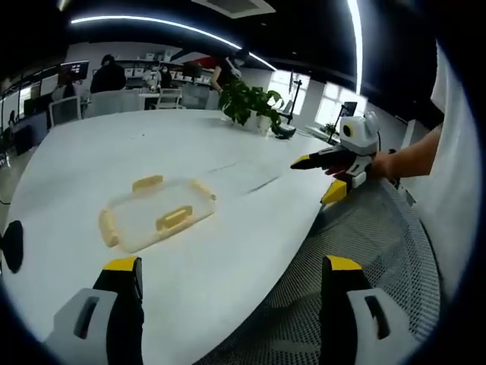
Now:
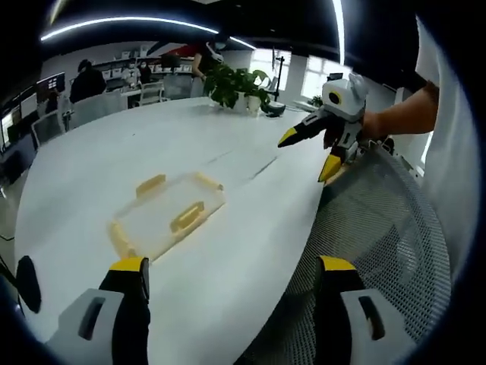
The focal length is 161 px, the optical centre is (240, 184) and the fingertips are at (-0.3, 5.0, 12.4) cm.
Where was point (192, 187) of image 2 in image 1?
[186, 192]
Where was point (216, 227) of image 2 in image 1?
[203, 233]
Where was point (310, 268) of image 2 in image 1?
[292, 284]
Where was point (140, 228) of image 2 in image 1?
[129, 220]
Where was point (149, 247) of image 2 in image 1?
[133, 239]
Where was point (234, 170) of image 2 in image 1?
[232, 183]
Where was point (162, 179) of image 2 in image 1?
[159, 179]
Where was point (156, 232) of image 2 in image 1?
[143, 226]
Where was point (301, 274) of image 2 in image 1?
[281, 290]
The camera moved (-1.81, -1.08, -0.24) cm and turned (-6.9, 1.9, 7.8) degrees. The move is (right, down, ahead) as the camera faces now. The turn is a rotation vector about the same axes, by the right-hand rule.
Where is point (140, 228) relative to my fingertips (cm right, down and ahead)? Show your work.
Same point in image 1: (129, 220)
Lens distortion: too large to triangulate
Depth ~ 18.9 cm
Right of the camera ~ -14.1 cm
Down from the camera ~ 6.1 cm
From the fingertips = (right, down, depth) - fingertips = (-14.1, 6.1, 18.9) - (-0.3, 5.0, 12.4) = (-13.8, 1.1, 6.5) cm
Would the fingertips close on that exact spot? no
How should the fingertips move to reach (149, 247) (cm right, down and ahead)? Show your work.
Same point in image 1: (133, 239)
Lens distortion: too large to triangulate
Depth ~ 17.0 cm
Right of the camera ~ -11.7 cm
Down from the camera ~ 8.0 cm
From the fingertips = (right, down, depth) - fingertips = (-11.7, 8.0, 17.0) - (-0.3, 5.0, 12.4) = (-11.4, 3.0, 4.6) cm
Would the fingertips close on that exact spot? no
